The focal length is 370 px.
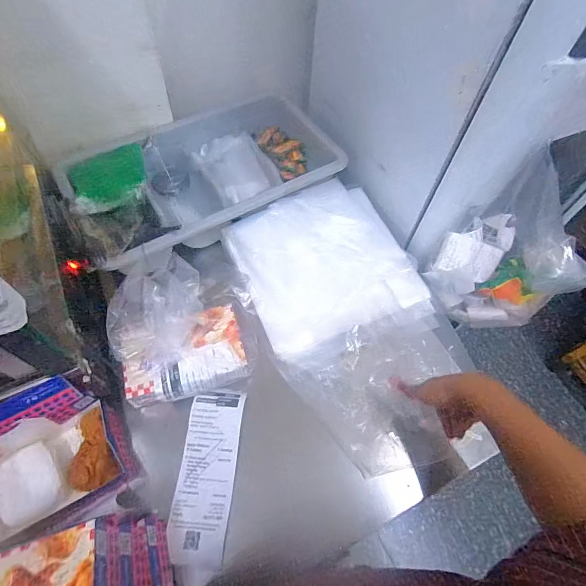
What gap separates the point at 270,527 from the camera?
1.653 feet

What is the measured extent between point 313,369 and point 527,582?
342mm

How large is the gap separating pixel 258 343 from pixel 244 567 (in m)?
0.30

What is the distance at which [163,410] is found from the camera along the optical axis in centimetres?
57.5

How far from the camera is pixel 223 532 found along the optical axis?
48.8 centimetres

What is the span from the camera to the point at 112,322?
467 mm

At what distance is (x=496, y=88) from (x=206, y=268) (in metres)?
0.52

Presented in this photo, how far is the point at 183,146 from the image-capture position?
782 millimetres

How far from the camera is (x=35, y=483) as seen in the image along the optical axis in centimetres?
48.5

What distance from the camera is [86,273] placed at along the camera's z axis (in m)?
0.58

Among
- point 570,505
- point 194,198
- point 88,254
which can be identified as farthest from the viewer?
point 194,198

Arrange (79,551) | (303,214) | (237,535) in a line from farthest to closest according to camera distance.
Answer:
(303,214), (237,535), (79,551)

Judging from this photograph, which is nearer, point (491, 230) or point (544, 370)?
point (491, 230)

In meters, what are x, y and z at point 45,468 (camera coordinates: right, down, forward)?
(-0.330, 0.233, 0.495)

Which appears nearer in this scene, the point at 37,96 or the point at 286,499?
the point at 286,499

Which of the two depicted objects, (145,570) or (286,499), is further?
(286,499)

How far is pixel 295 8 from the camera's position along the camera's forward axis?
724 mm

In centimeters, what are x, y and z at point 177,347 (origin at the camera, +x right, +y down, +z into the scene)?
(-16.1, 7.6, 51.9)

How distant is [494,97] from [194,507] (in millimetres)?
669

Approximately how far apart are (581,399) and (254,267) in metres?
1.42

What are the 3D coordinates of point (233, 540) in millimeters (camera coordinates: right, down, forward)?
(-78, 322, 484)

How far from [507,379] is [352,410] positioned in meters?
1.24

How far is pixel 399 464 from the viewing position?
0.54 metres
